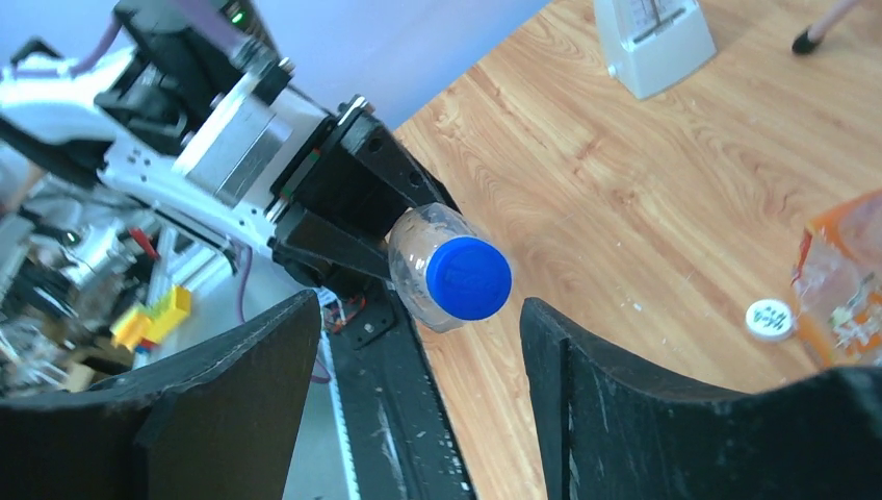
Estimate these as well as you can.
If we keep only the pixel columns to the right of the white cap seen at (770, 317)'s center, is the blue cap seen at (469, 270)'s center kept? no
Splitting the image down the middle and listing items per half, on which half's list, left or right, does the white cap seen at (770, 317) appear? right
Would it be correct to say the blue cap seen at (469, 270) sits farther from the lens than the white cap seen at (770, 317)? no
